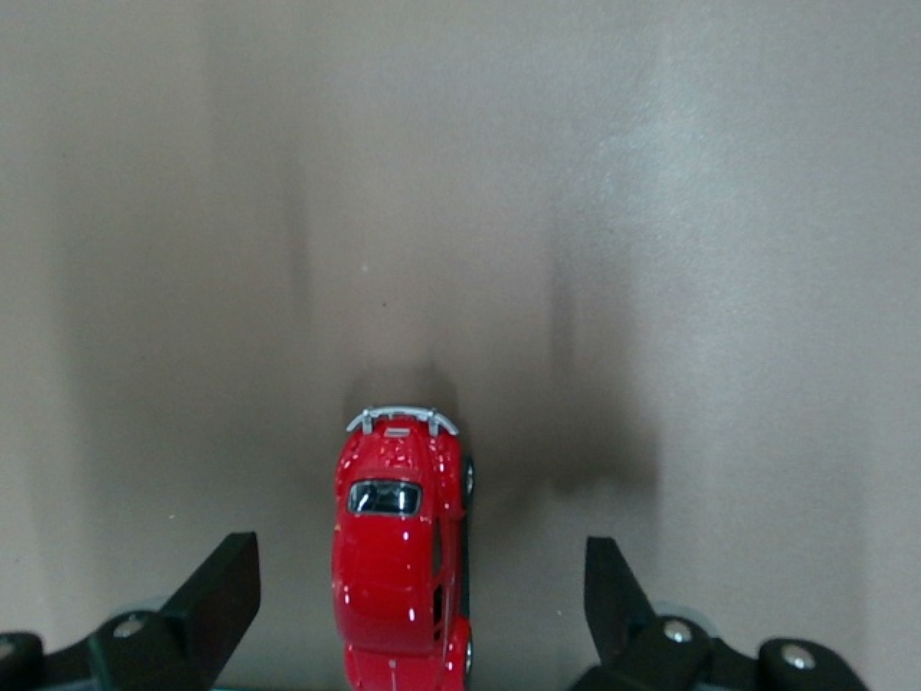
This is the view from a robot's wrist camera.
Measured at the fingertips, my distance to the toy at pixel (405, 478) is 2.2 cm.
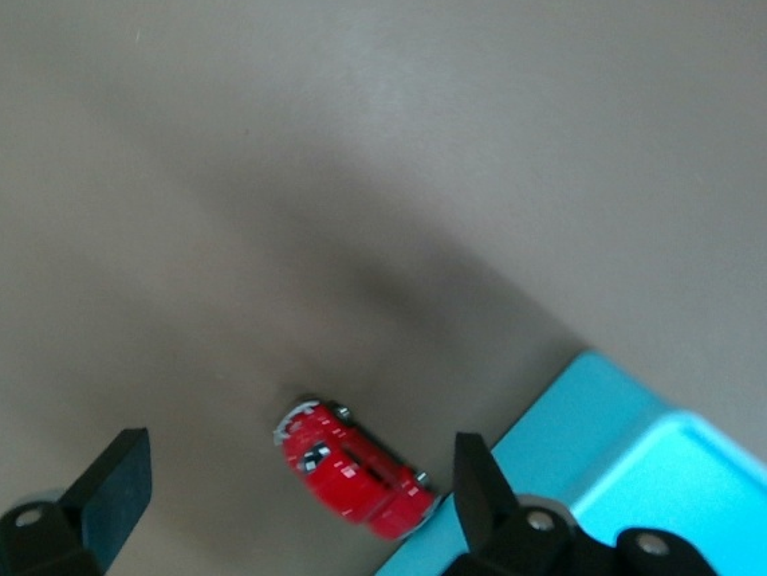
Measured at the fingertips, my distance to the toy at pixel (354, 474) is 16.4 cm.
